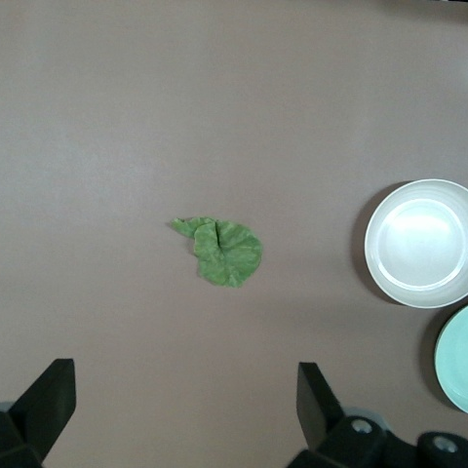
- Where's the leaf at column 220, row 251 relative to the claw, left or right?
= right
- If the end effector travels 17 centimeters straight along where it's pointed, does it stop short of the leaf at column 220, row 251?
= Yep
